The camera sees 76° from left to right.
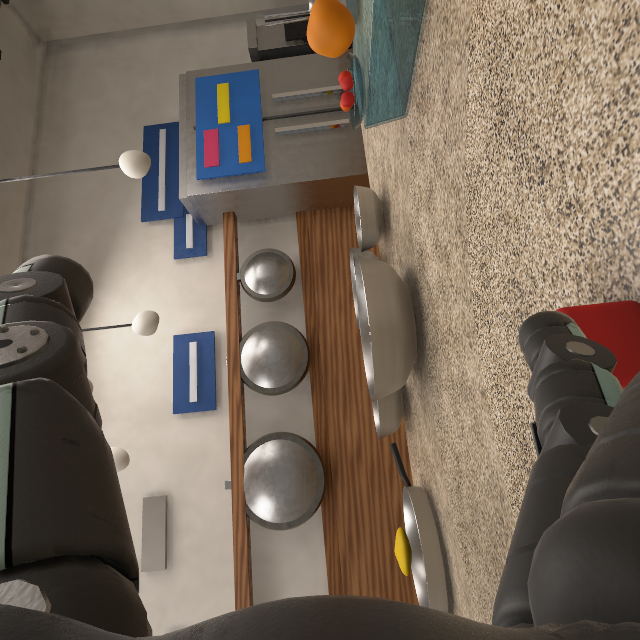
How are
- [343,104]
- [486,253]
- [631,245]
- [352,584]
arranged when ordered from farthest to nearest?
[352,584]
[343,104]
[486,253]
[631,245]

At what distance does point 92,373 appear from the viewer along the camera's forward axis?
340.8 cm

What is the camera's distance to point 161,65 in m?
4.245

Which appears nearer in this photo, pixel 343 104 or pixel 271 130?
pixel 343 104

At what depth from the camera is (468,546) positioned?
82.0cm

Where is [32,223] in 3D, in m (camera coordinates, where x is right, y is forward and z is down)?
(-2.726, 3.842, -0.915)

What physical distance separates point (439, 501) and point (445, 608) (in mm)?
265

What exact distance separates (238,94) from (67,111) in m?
2.089

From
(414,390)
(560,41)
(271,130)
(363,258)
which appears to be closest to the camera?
(560,41)

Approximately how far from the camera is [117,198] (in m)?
3.849

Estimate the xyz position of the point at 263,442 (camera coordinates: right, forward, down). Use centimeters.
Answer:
(-41.5, 297.6, 90.0)

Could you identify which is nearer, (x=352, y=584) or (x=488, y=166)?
(x=488, y=166)

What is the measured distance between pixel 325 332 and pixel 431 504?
217.8 cm

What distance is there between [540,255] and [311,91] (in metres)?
3.458

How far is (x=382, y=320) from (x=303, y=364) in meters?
2.181

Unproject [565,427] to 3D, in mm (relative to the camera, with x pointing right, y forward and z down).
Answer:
(60, 100, 26)

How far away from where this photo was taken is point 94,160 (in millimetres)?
3984

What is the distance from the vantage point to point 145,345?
3440mm

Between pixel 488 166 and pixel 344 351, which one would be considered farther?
pixel 344 351

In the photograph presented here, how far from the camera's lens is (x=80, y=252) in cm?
372.3

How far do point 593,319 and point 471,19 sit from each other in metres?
0.457

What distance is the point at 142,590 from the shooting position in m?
2.946

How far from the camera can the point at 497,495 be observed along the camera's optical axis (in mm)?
619
